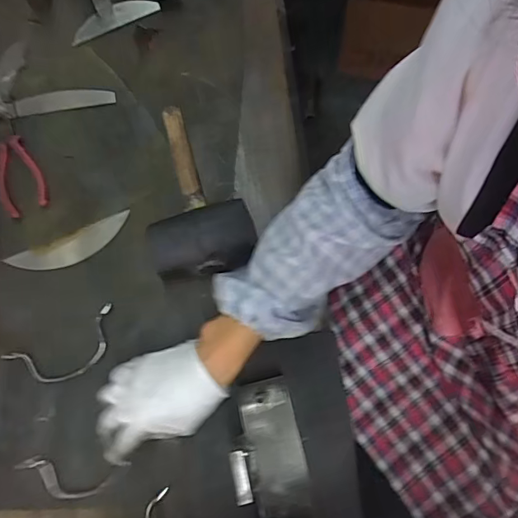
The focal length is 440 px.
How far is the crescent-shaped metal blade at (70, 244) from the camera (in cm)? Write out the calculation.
Edges: (4, 262), (129, 212)
Real size ≈ 16.6 cm
Size in the image = √((129 − 4)² + (262 − 212)²) = 135 px
Depth = focal length × real size ÷ size in the image = 440 × 16.6 ÷ 135 = 54.1 cm
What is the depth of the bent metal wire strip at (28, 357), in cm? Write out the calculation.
Edges: (0, 358), (112, 303)
Real size ≈ 14.1 cm
Size in the image = √((112 − 0)² + (358 − 303)²) = 125 px
Depth = focal length × real size ÷ size in the image = 440 × 14.1 ÷ 125 = 49.6 cm
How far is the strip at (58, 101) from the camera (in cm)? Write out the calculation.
Edges: (13, 108), (115, 93)
Real size ≈ 14.2 cm
Size in the image = √((115 − 13)² + (108 − 93)²) = 103 px
Depth = focal length × real size ÷ size in the image = 440 × 14.2 ÷ 103 = 60.7 cm
